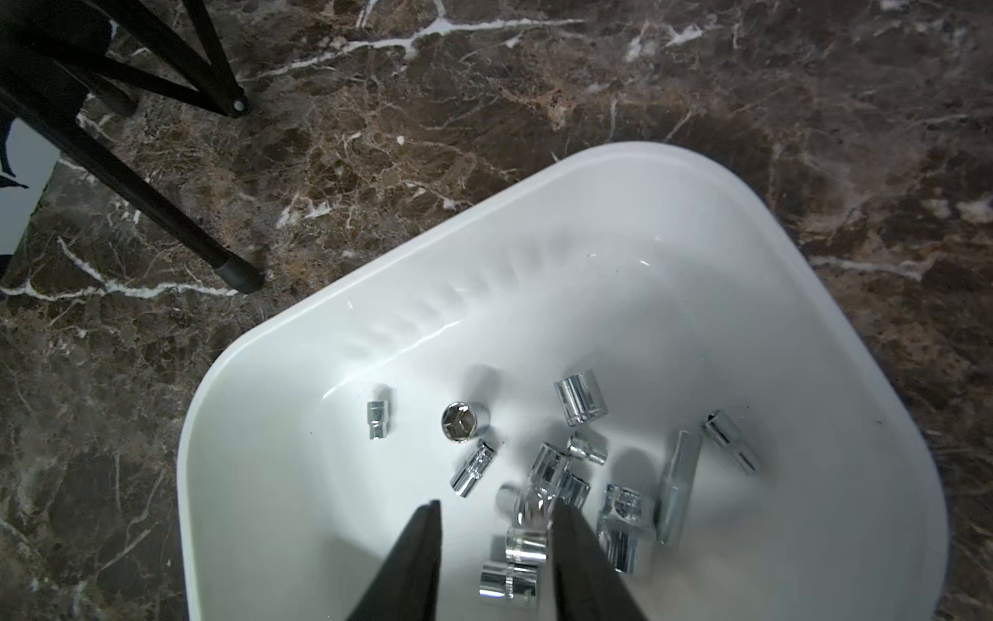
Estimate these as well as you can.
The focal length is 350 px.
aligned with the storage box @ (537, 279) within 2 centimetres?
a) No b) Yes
a
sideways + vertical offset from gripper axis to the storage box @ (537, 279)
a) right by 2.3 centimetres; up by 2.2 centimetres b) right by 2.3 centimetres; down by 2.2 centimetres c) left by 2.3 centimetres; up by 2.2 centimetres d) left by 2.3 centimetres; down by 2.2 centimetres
a
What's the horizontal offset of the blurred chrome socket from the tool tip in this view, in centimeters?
Right by 1.8 centimetres
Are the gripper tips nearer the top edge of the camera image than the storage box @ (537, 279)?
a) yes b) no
b
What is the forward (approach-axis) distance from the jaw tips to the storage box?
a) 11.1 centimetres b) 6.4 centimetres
a
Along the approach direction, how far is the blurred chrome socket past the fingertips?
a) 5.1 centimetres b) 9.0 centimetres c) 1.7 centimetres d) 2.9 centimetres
a
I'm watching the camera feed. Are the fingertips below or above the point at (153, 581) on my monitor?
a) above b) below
a
